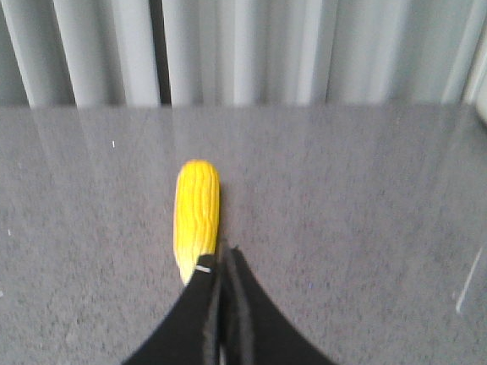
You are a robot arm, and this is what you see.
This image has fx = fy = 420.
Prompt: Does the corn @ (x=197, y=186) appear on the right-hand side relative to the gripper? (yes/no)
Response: No

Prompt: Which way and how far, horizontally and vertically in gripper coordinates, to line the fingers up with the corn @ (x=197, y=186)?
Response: 2.5cm to the left, 11.0cm down

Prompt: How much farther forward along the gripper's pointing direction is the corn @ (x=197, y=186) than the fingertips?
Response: About 33.3cm

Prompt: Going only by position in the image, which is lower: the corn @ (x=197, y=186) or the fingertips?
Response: The fingertips

